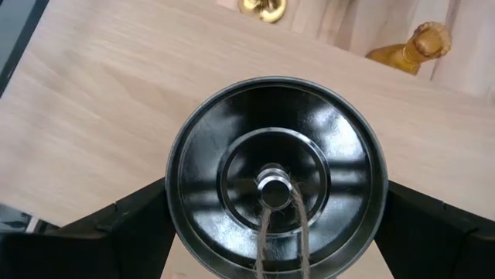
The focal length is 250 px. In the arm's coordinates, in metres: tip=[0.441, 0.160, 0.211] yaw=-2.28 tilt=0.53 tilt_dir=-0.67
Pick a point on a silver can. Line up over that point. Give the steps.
Silver can: pixel (278, 198)
Going straight down, the gripper lands at: (272, 185)
Offset right in the image ≈ -0.001 m
Offset up in the image ≈ -0.005 m
Image right, in the arm's axes = (cos(yaw), sin(yaw)) = (cos(-2.28), sin(-2.28)) = (-0.651, -0.759)
Image up, in the arm's axes = (-sin(yaw), cos(yaw)) = (0.759, -0.651)
Move = offset right · image right + offset up · image up = -0.001 · (-0.651, -0.759) + (-0.005) · (0.759, -0.651) = (-0.003, 0.004) m
New position = tip + move = (0.441, 0.160) + (-0.003, 0.004) = (0.438, 0.164) m
Length of the move = √((-0.003)² + 0.004²) = 0.005 m
Lined up before the move (within 0.02 m)? 0.005 < 0.02, so yes
